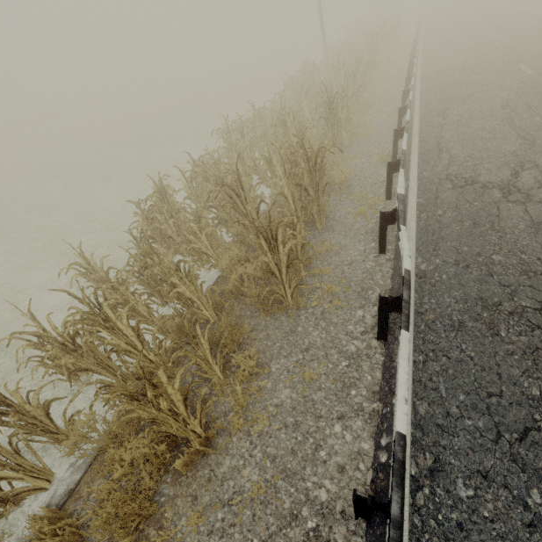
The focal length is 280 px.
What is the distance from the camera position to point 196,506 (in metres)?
3.00

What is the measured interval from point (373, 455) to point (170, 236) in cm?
590

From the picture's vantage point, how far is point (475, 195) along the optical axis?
18.5ft

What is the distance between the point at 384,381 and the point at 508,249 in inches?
118

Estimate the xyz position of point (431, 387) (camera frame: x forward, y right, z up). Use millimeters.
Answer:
(3199, 1839, -1338)

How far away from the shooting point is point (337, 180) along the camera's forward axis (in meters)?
7.03

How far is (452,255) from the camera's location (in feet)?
15.2

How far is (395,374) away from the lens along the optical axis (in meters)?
3.44

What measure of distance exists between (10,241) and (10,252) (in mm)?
1415

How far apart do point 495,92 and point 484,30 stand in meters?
15.2

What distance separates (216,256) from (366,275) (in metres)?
2.95

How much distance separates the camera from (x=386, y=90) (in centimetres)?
1415

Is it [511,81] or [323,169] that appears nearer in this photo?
[323,169]

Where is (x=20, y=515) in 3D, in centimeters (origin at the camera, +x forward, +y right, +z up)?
(377, -339, -331)

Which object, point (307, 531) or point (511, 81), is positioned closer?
point (307, 531)

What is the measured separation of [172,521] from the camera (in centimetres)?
295

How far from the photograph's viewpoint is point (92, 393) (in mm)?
5030

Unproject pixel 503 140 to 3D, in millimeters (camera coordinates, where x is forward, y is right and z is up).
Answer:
(7036, 5794, 3251)

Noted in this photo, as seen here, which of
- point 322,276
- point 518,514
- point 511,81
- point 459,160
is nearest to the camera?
point 518,514

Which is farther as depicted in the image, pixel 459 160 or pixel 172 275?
pixel 459 160

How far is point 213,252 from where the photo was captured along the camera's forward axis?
226 inches

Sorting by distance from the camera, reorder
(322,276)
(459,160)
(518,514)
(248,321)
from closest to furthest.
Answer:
(518,514) < (248,321) < (322,276) < (459,160)
